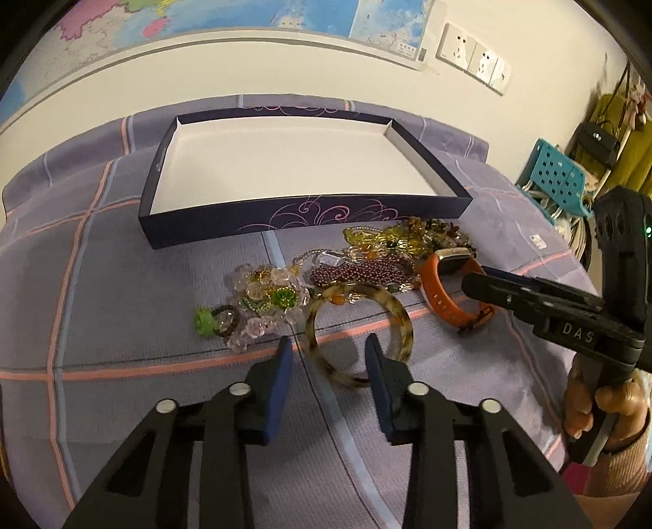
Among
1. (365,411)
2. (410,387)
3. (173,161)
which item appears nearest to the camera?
(410,387)

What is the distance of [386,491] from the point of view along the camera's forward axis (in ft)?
0.29

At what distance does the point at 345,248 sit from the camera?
0.596ft

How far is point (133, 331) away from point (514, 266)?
0.34m

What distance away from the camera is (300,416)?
10.8cm

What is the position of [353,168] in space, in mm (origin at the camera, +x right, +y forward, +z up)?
(29, 246, 120)

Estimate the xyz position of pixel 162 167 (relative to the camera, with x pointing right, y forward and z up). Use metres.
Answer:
(-0.150, 0.176, 0.104)

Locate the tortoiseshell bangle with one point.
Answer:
[397,315]

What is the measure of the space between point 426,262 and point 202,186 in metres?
0.19

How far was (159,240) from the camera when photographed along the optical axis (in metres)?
0.14

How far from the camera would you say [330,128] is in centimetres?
29.1

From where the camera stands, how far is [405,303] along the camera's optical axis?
161 mm

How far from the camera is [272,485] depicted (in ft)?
0.28

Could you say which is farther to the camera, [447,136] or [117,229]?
[447,136]

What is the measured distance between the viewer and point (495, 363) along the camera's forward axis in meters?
0.14

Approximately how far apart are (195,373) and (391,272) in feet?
0.45

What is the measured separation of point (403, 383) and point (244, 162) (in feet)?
0.75

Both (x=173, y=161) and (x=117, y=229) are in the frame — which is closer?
(x=117, y=229)
